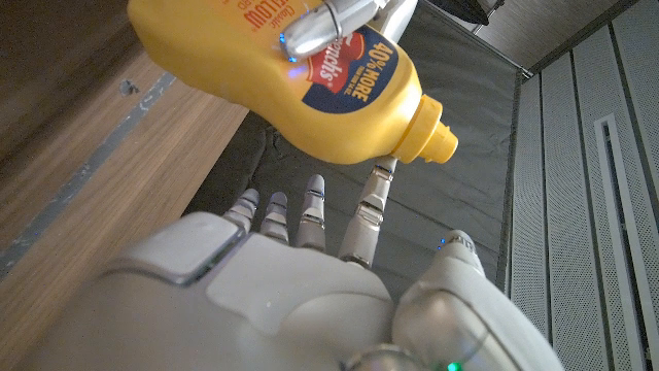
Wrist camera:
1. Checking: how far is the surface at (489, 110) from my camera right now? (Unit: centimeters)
I'd estimate 82.5 cm.
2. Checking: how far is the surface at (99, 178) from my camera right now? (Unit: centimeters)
I'd estimate 23.1 cm.
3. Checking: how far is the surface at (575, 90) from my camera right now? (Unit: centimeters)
I'd estimate 133.2 cm.
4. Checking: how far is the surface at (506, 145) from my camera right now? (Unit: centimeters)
I'd estimate 81.5 cm.
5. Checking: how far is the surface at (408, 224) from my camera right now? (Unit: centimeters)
I'd estimate 62.8 cm.
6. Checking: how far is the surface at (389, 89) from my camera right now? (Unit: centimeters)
I'd estimate 14.2 cm.
